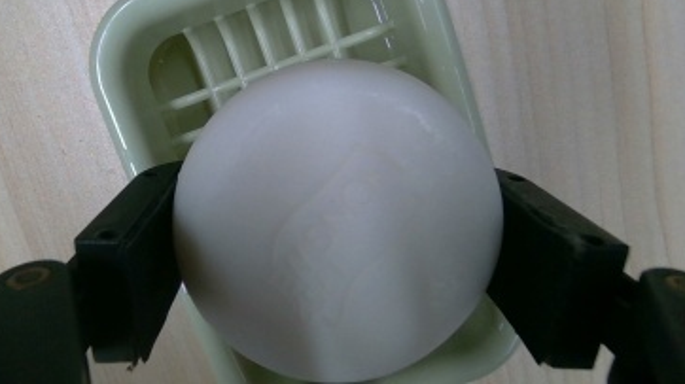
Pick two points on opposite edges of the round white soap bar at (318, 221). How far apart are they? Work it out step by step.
Actual size ≈ 5.7 cm
Edge pixels: (175, 221), (500, 221)
Size in pixels = 500 - 175 = 325 px
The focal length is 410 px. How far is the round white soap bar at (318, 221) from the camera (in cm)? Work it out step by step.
Distance = focal length * actual size / size in pixels = 410 * 5.7 / 325 = 7.2 cm
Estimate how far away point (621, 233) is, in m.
0.135
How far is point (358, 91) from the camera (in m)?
0.065
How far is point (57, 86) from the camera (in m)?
0.131
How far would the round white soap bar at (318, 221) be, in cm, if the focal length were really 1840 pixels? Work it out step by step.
Distance = focal length * actual size / size in pixels = 1840 * 5.7 / 325 = 32.3 cm
